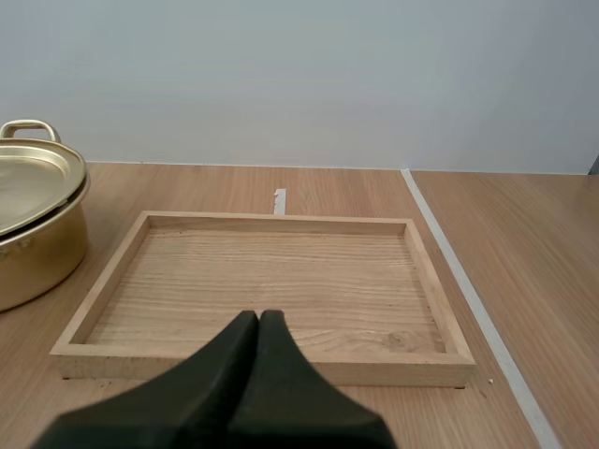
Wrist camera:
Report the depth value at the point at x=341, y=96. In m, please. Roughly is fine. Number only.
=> 0.43
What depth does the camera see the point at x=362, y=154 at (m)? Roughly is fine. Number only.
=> 0.48
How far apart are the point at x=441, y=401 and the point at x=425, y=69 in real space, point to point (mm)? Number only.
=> 354
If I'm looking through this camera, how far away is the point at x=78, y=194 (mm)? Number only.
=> 284
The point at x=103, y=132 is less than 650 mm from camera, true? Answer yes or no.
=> yes
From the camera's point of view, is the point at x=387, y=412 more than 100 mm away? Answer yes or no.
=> yes
